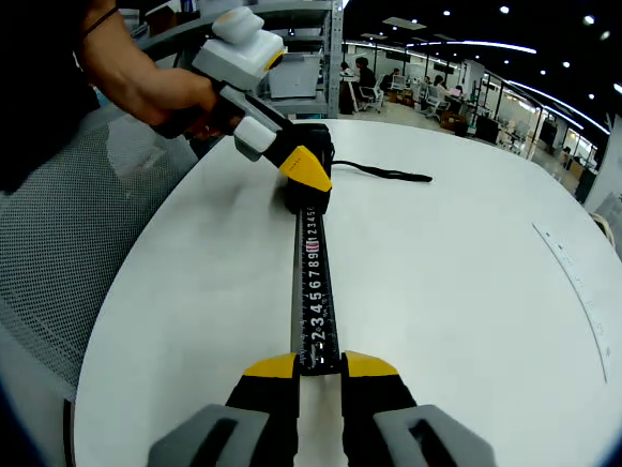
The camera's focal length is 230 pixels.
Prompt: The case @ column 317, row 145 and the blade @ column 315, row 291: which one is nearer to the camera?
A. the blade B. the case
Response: A. the blade

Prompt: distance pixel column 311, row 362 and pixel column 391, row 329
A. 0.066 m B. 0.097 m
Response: A. 0.066 m

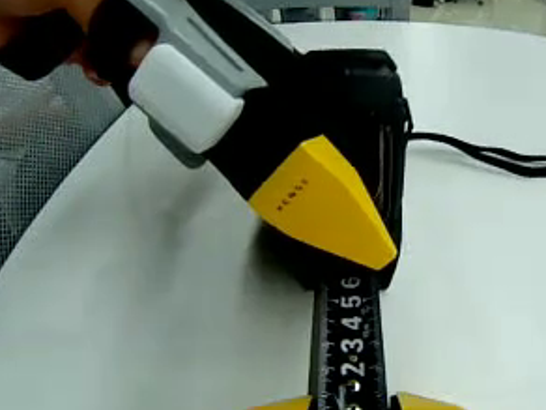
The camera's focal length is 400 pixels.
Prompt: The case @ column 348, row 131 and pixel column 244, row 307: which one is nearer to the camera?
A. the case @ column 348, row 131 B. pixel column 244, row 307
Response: A. the case @ column 348, row 131

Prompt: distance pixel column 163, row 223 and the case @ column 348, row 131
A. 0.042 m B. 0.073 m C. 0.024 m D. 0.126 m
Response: D. 0.126 m

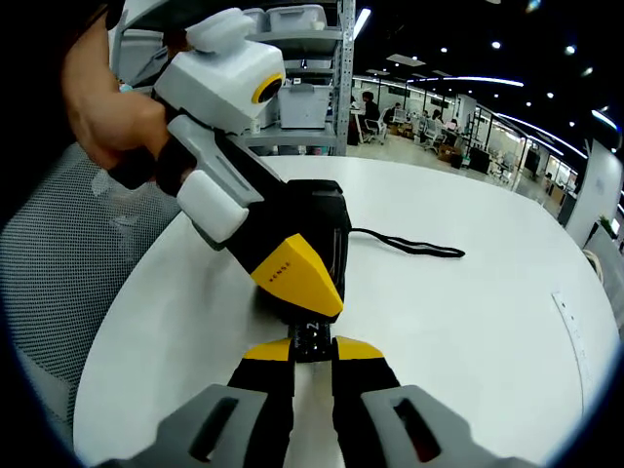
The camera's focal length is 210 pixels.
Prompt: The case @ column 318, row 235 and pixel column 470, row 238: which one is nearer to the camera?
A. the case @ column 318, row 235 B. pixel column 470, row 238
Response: A. the case @ column 318, row 235

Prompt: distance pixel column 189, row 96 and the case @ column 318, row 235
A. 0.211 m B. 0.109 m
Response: B. 0.109 m

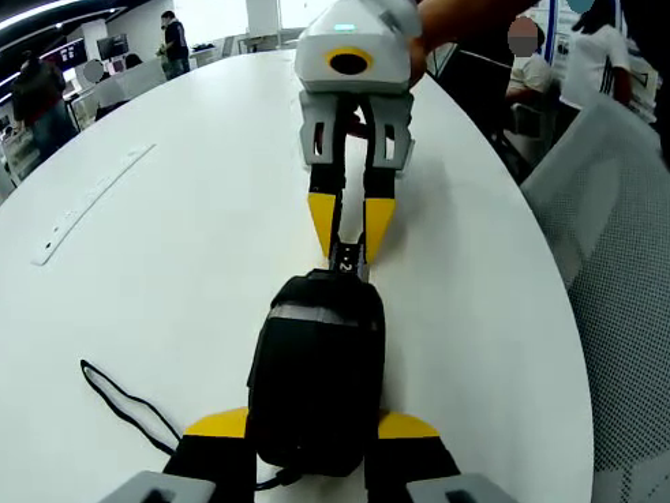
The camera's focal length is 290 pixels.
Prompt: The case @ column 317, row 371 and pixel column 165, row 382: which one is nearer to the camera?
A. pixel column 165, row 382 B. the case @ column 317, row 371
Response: B. the case @ column 317, row 371

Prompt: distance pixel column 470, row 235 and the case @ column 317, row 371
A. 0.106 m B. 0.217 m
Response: B. 0.217 m

